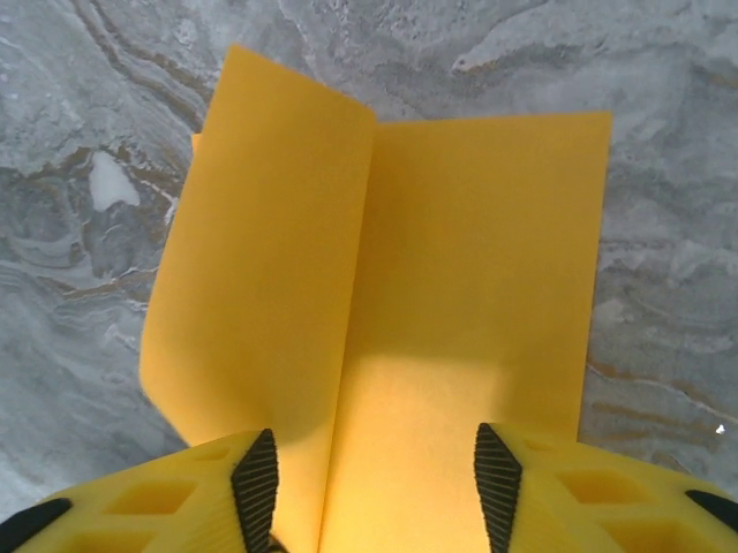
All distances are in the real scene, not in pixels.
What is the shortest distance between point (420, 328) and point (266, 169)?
4.6cm

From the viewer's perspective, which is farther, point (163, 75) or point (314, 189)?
point (163, 75)

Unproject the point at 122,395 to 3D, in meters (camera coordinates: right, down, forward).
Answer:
(-0.091, 0.043, 0.163)

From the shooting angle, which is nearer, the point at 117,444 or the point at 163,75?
the point at 163,75

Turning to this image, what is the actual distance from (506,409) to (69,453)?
19.1 centimetres

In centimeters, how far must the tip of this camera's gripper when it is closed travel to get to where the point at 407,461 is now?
2.3

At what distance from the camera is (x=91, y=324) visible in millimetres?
160

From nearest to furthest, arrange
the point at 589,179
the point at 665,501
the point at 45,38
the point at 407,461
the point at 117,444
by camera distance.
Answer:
the point at 665,501 < the point at 589,179 < the point at 407,461 < the point at 45,38 < the point at 117,444

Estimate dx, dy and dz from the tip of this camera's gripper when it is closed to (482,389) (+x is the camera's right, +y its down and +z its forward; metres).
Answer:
(0.023, -0.011, 0.004)

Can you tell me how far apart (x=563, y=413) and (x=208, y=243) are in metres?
0.081

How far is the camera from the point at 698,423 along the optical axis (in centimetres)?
8.5

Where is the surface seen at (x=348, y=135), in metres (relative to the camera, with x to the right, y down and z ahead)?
(-0.004, -0.027, 0.084)

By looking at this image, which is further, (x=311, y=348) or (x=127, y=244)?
(x=127, y=244)

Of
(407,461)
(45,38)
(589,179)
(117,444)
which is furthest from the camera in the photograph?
(117,444)

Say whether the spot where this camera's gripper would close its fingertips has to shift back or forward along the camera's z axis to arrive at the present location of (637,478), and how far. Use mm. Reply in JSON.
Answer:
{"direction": "back", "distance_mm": 27}

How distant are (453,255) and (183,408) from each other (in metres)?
0.072

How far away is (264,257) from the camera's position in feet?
0.294

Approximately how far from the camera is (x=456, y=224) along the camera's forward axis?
9.1cm

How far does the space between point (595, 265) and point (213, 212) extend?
2.94 inches

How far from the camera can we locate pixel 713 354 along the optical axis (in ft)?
0.265

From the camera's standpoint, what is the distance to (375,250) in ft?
0.328

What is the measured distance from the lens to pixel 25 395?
19.5cm

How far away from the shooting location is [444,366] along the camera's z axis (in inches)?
3.89

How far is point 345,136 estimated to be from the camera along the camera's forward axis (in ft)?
0.276

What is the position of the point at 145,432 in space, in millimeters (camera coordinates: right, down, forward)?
(-82, 57, 163)

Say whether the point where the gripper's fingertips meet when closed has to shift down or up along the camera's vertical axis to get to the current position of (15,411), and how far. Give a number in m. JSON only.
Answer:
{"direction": "down", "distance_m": 0.026}

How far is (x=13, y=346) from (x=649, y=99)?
0.774 ft
